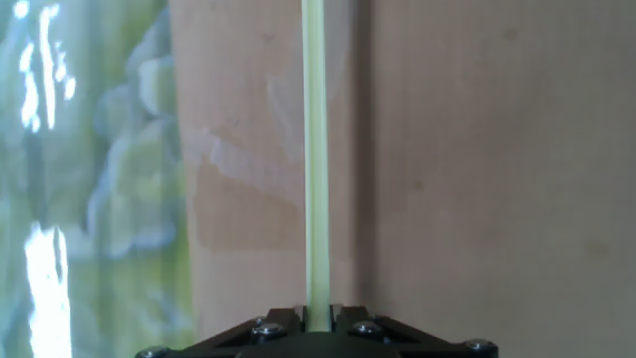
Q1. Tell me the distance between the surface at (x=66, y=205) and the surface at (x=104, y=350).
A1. 9.5 centimeters

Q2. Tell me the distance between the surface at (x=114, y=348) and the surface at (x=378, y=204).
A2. 18.9 centimeters

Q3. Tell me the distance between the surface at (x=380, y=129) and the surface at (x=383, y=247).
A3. 6.9 centimeters

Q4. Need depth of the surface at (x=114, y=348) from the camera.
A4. 32.1 centimeters

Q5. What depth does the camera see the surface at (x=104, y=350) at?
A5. 32.2 centimeters

